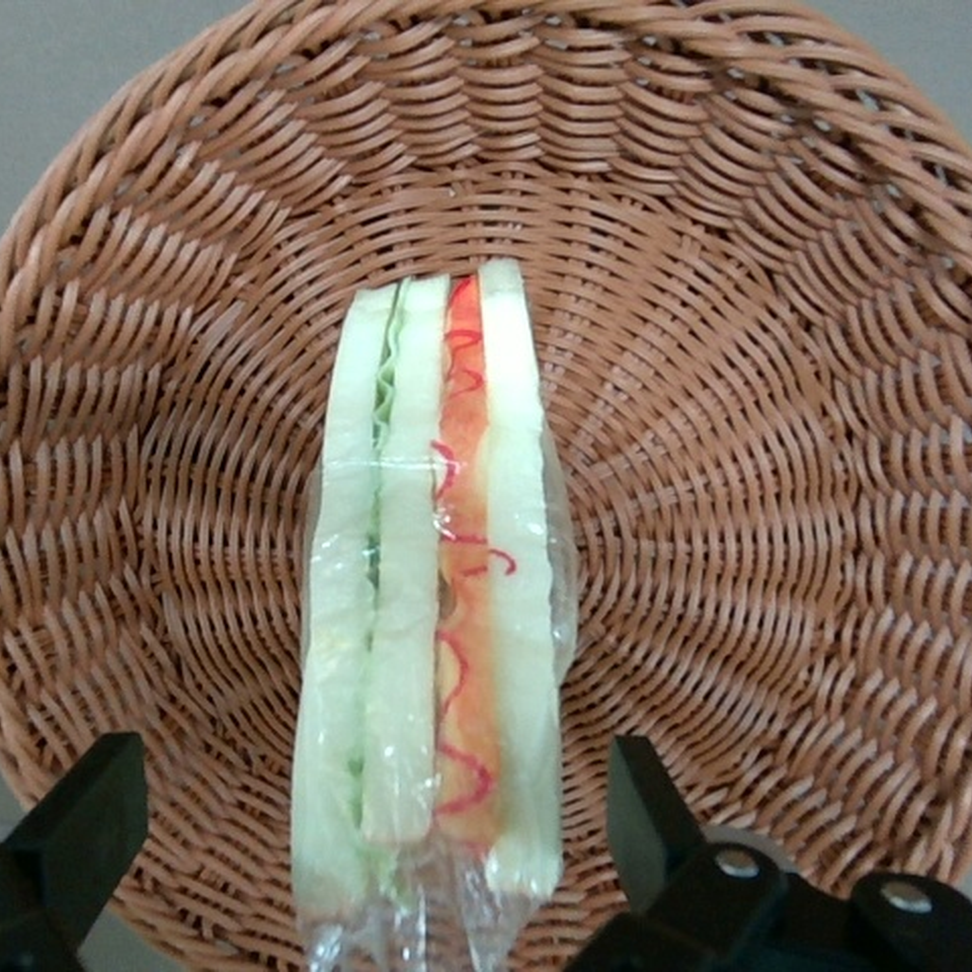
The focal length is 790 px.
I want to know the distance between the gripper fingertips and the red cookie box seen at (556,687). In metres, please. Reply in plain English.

I can't find the red cookie box in this picture.

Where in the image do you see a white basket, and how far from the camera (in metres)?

The camera can't see the white basket from here.

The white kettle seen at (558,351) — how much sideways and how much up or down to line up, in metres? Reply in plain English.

I can't answer that: there isn't a white kettle in the photo.

